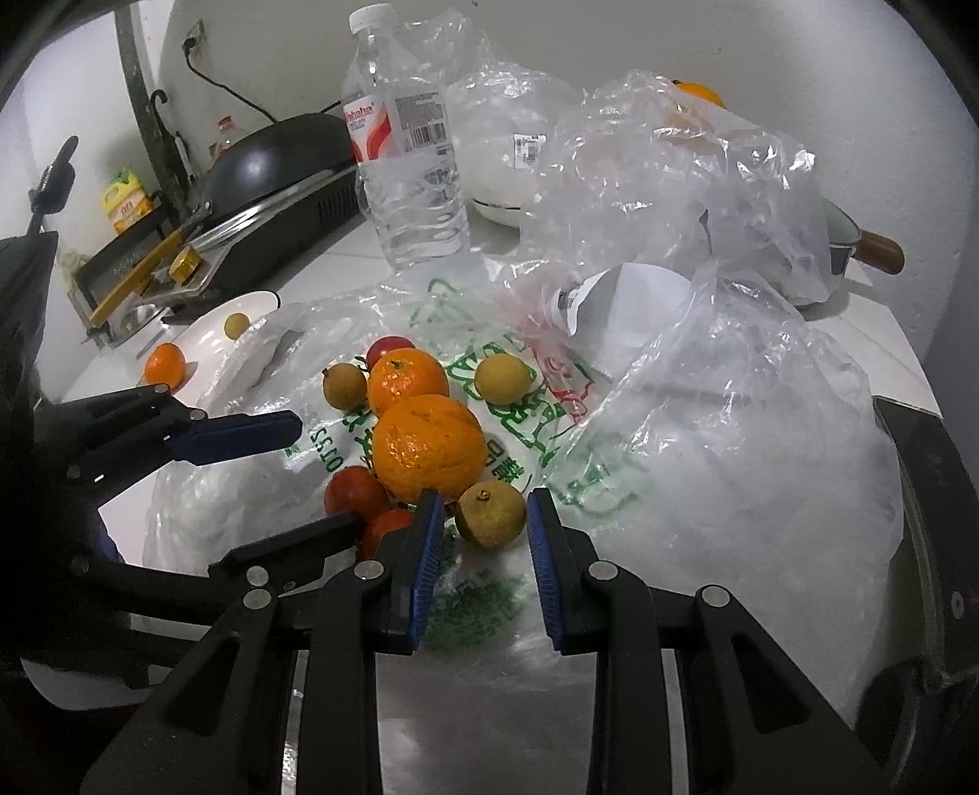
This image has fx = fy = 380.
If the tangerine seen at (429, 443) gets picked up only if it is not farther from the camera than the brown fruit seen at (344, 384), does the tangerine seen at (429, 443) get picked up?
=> Yes
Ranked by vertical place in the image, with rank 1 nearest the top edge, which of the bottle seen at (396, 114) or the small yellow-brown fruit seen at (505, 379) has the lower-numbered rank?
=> The bottle
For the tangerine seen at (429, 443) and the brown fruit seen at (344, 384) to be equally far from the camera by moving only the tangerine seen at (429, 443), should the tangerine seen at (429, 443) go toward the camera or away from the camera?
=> Away from the camera
